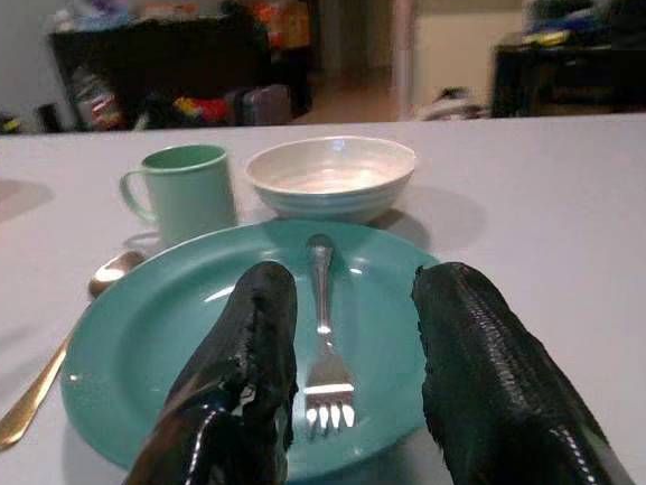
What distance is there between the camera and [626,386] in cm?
23.8

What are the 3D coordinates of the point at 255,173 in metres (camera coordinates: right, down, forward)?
(-0.063, -0.064, 0.422)

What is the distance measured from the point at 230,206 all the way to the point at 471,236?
216 mm

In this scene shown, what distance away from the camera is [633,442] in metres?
0.21

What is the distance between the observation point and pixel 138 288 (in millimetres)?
305

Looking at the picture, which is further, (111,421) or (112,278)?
(112,278)

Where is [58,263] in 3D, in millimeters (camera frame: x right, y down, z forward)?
(-235, 19, 403)

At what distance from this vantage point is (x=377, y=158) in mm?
451

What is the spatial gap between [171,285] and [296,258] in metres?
0.09

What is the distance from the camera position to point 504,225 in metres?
0.41

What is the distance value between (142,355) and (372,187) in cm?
19.6

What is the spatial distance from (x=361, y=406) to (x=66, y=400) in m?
0.14

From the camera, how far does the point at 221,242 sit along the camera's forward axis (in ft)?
1.14

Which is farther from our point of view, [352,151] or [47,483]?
[352,151]

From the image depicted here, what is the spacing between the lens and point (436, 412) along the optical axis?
0.08 m

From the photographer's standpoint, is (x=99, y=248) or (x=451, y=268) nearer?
(x=451, y=268)

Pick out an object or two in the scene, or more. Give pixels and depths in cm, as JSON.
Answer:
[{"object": "fork", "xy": [323, 350], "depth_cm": 26.7}]

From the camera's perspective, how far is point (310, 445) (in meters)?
0.20
